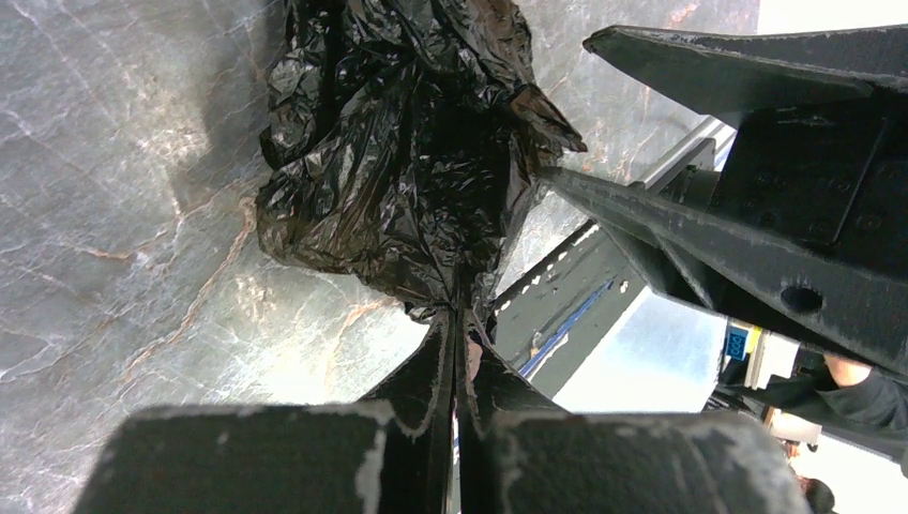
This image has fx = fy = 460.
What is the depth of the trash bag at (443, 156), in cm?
14.6
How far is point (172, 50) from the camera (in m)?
0.129
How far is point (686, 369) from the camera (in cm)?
70.4
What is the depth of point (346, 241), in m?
0.142
